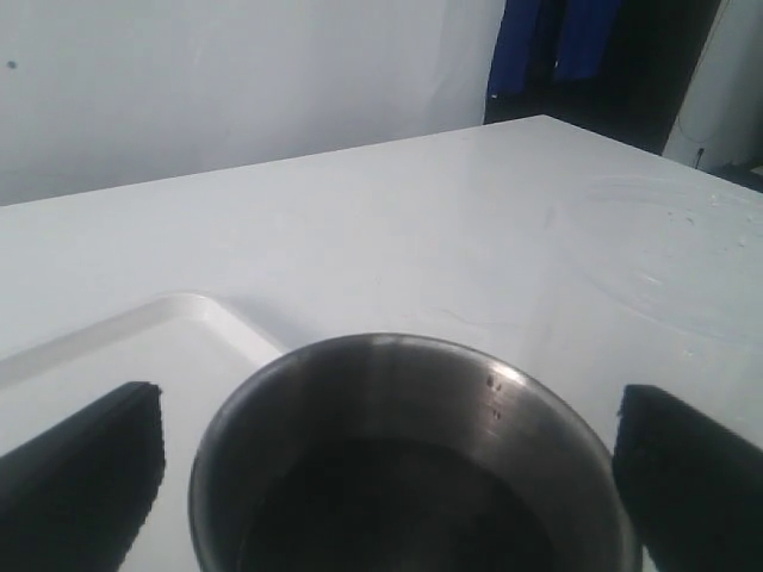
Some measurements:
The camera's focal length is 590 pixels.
TCP to the tray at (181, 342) along tool axis = 20.8 centimetres.
the tray horizontal offset from tool tip = 11.9 centimetres to the left.
